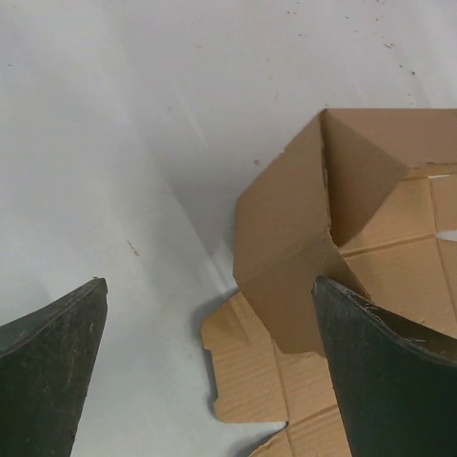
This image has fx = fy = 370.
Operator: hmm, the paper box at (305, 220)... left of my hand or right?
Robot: right
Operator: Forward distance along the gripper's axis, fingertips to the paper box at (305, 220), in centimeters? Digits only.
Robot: 2.1
